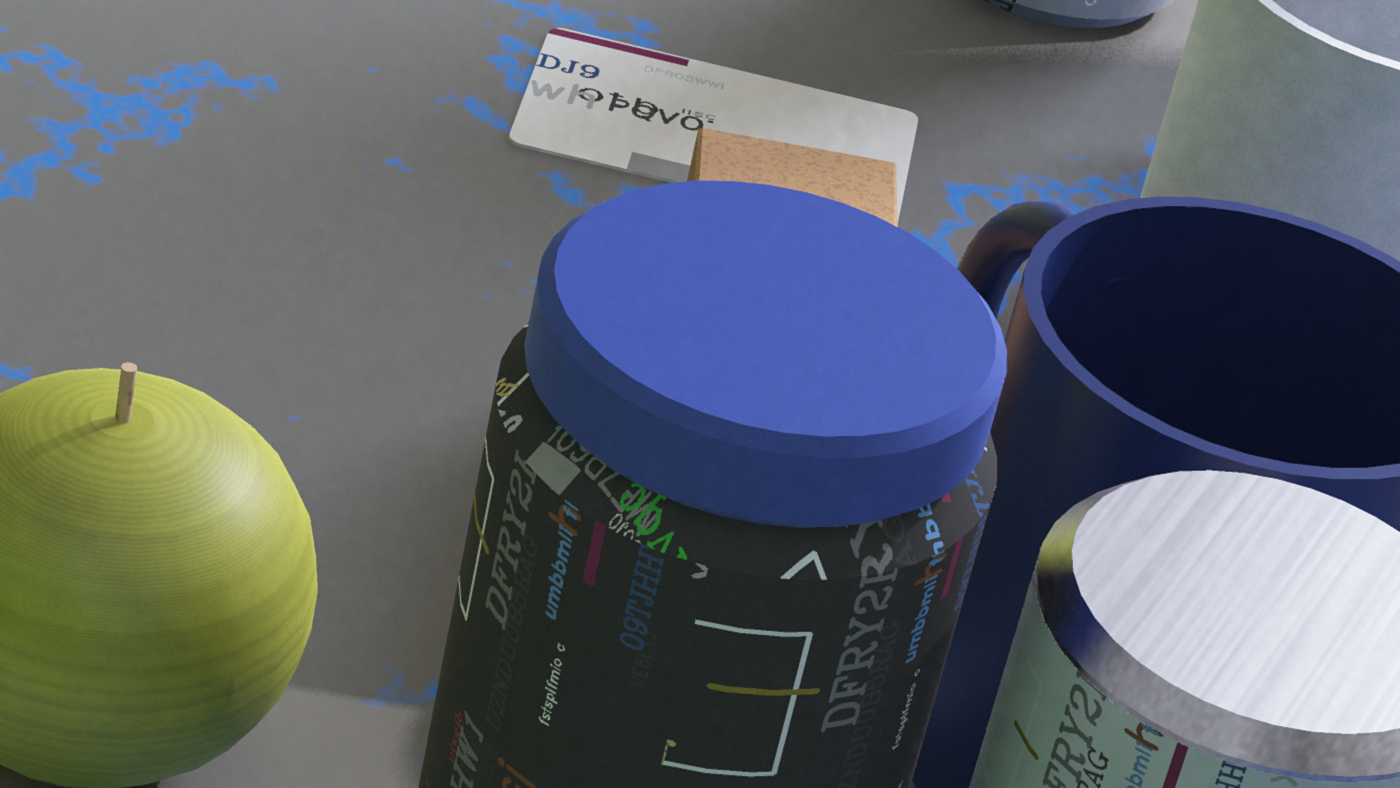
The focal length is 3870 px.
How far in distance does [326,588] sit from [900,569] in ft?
0.66

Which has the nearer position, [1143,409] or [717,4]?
[1143,409]

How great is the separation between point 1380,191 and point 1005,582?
0.587 feet

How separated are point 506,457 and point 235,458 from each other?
0.345 ft

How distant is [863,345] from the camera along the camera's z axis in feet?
1.72

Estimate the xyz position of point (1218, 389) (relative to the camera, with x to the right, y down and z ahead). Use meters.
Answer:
(0.093, -0.001, 0.694)

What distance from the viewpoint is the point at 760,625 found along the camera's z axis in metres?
0.51

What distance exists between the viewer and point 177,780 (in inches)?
25.41

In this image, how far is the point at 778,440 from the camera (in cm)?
50.2

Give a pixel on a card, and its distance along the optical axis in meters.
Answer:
[682, 95], 0.863 meters

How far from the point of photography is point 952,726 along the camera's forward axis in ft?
2.19

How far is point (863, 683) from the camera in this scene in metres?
0.53

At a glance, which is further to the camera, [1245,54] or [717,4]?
[717,4]

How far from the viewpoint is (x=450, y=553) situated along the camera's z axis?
0.71m

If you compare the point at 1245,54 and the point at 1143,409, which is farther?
the point at 1245,54

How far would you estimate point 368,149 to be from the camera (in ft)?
2.69

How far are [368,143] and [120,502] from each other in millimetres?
231

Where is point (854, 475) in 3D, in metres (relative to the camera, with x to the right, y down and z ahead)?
(0.020, 0.011, 0.506)
